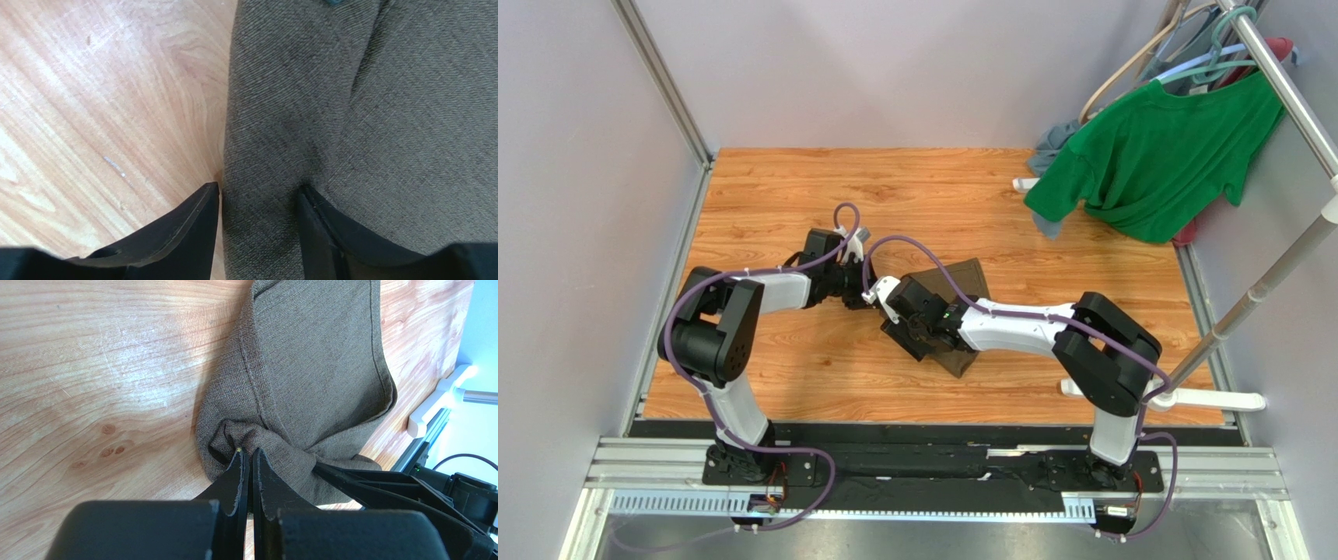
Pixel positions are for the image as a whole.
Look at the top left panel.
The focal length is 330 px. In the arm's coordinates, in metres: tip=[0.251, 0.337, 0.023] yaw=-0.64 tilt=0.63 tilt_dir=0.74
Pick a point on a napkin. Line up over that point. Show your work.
Napkin: at (433, 102)
Going straight down, the gripper lands at: (256, 192)
Error right in the picture ≈ 0.085 m
Error up in the picture ≈ 0.038 m
Picture right, in the arm's axes = (cos(yaw), sin(yaw)) = (cos(-0.64), sin(-0.64)) = (0.802, -0.597)
Picture up, in the arm's axes = (-sin(yaw), cos(yaw)) = (0.597, 0.802)
Move = error right × picture right + error up × picture up = 0.085 × (0.802, -0.597) + 0.038 × (0.597, 0.802) = (0.091, -0.020) m
Goal = tip + move = (0.251, 0.337) + (0.091, -0.020) = (0.342, 0.317) m
Distance to move = √(0.091² + (-0.020)²) = 0.093 m
Lined up to begin with (within 0.02 m)? 0.093 ≥ 0.02, so no
